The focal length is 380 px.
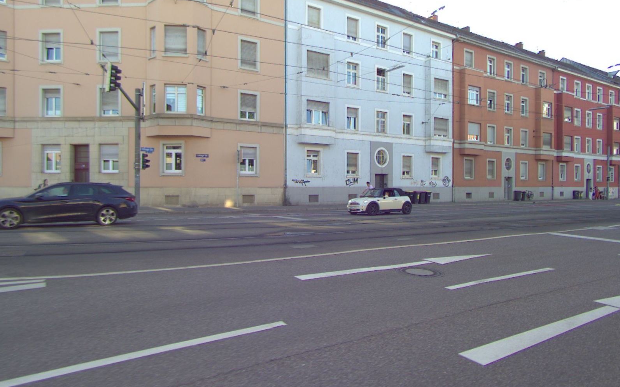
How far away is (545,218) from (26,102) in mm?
29044

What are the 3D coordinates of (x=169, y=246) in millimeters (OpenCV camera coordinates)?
(-2972, 1069, 7986)

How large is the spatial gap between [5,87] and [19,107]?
138 centimetres

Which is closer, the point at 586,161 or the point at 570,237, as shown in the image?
the point at 570,237

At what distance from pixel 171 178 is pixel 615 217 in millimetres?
22545

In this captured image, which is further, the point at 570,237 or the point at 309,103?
the point at 309,103

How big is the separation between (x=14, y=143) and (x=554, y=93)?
53.3 m

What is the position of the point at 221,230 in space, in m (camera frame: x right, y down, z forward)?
(-2.51, 1.01, 10.79)

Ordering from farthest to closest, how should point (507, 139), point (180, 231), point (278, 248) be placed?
1. point (507, 139)
2. point (180, 231)
3. point (278, 248)

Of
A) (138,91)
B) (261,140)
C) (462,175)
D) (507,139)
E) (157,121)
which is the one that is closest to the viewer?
(138,91)

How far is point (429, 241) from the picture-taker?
9.69 meters

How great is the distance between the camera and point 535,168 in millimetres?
44754

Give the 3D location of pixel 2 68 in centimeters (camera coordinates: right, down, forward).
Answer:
(-1901, -739, 2271)

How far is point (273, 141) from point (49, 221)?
15.1 m

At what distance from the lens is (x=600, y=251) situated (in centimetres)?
878

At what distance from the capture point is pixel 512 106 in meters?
41.8

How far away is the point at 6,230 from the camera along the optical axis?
9.90 m

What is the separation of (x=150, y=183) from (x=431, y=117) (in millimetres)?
23906

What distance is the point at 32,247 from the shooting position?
7.47 meters

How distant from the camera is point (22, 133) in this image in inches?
913

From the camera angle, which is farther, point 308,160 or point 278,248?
point 308,160

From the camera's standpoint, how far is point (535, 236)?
10737 millimetres

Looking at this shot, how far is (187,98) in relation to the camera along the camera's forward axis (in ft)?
73.4
